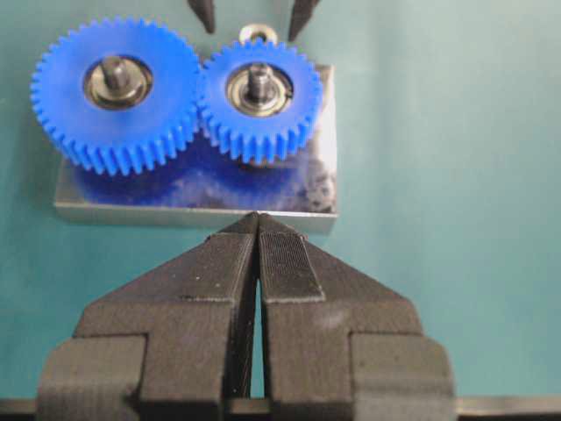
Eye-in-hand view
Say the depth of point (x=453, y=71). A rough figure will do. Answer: 36 centimetres
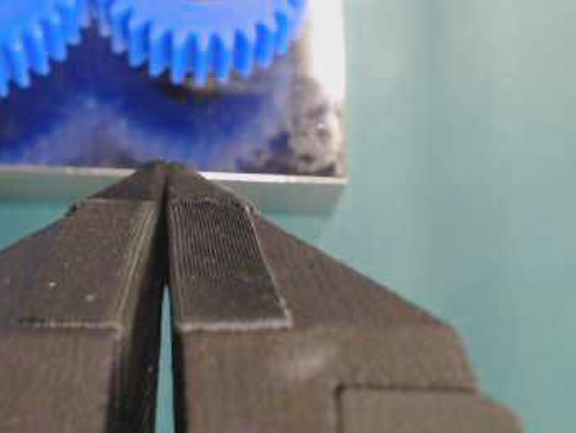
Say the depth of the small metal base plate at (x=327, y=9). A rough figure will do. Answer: 32 centimetres
